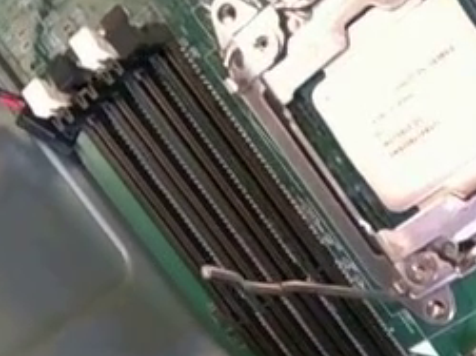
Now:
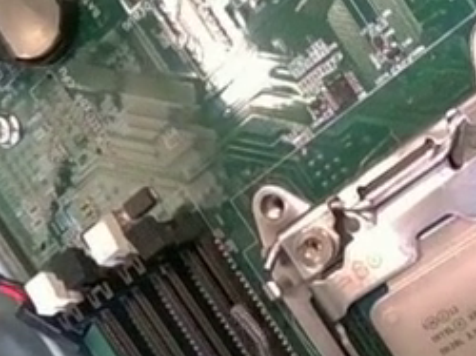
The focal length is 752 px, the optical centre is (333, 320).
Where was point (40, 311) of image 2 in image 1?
[37, 114]
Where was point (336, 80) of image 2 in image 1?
out of view
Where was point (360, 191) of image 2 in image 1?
out of view
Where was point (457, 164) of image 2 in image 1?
out of view
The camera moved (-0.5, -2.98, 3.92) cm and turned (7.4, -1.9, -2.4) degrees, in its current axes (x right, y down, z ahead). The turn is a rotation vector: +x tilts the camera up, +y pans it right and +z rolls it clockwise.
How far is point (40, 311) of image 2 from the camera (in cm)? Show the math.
In image 1: (37, 114)
Lens distortion: small
Without the rotation = (37, 114) rotated by (-7.4, 1.9, 2.4) degrees = (79, 206)
Shift in y = 206 - 311 = -105 px
Pixels from centre = 206 - 320 = -114 px
Depth = (focal length * move down - pixels from centre * move ahead) / shift = (752 * (-2.98) - (-114) * 3.92) / (-105) = (-2240.96 - (-446.88)) / (-105) = -1794.08 / (-105) = 17.1 cm
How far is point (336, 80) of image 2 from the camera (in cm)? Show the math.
In image 1: out of view, so can't triangulate
Estimated depth ≈ 15.2 cm
